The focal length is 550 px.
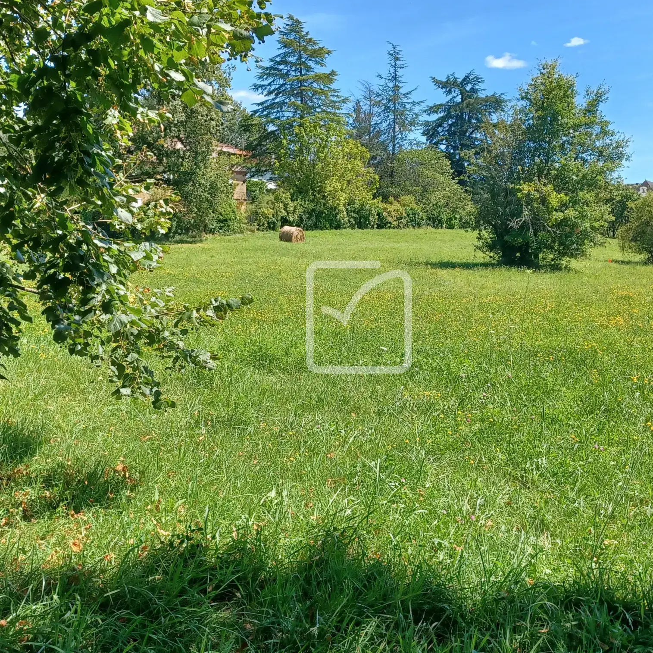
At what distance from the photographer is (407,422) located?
5.31 meters

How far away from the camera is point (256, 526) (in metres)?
3.23

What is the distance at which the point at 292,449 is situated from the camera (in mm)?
4675

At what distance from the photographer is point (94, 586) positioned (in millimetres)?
2594

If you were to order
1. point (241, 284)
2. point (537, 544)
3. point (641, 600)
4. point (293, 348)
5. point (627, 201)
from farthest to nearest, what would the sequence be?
point (627, 201)
point (241, 284)
point (293, 348)
point (537, 544)
point (641, 600)

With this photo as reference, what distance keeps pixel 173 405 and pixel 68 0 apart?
6.49 ft

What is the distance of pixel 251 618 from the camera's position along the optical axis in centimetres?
246

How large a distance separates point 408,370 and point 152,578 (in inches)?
189

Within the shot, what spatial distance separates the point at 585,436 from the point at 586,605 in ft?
8.51

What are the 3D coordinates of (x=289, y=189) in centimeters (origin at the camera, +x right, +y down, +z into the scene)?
(-260, -991, 3965)

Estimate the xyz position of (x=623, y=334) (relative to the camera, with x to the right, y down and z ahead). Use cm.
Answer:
(483, 13, 865)

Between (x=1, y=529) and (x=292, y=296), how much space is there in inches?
372

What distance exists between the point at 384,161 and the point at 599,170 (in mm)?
36749

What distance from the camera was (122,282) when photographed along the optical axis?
2.94 metres

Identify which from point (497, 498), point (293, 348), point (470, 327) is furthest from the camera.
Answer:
point (470, 327)

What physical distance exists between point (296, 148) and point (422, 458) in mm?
39393

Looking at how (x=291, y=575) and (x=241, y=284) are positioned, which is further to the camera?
(x=241, y=284)

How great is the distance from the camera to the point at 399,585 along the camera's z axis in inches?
103

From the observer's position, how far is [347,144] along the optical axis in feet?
132

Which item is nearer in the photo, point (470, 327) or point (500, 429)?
point (500, 429)

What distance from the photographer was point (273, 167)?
48.0 metres

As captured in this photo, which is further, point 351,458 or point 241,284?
point 241,284

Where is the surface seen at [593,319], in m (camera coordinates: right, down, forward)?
(4.99, -0.14, 9.96)
